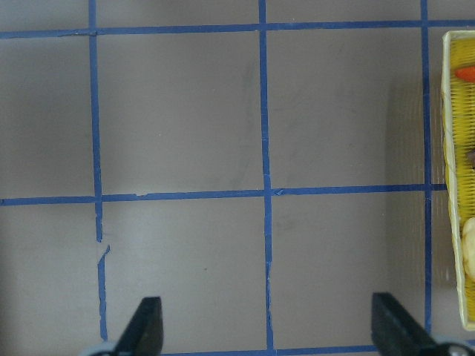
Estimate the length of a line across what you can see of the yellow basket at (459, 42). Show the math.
True span ≈ 34.8 cm
Edges: (458, 31), (458, 296)
Span in the image = 296 - 31 = 265 px
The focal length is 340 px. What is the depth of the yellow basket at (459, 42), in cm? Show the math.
Depth = focal length · true span / span in the image = 340 · 34.8 / 265 = 44.6 cm
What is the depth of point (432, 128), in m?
0.498
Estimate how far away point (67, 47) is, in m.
0.480
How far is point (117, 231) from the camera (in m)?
0.496
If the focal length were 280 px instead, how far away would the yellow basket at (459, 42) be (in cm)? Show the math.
Depth = focal length · true span / span in the image = 280 · 34.8 / 265 = 36.8 cm
